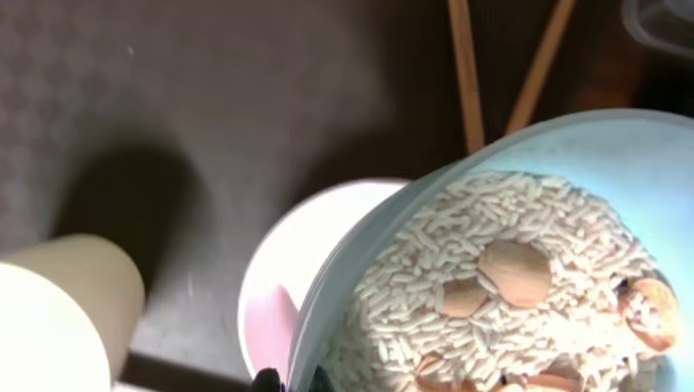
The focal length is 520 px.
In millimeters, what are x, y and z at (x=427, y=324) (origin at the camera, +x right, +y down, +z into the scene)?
(18, 29, 120)

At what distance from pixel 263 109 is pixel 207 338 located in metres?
0.12

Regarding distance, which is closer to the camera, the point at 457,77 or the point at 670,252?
the point at 670,252

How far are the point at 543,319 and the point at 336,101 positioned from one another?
147 mm

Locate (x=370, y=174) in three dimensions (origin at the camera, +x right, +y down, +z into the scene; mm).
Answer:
(10, -10, 252)

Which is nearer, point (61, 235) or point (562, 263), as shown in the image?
point (562, 263)

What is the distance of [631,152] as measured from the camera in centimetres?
12.3

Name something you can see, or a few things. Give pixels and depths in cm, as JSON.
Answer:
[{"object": "small white bowl", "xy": [293, 284], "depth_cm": 23.7}]

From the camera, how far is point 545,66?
252 mm

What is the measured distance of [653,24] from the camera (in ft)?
0.83

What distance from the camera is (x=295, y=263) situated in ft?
0.75

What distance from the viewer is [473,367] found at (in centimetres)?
12.3

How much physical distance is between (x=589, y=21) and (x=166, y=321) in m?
0.25

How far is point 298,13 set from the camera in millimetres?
237

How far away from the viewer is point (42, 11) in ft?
0.73

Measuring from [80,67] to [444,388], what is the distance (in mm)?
210

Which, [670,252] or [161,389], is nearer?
[670,252]

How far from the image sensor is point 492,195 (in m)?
0.13
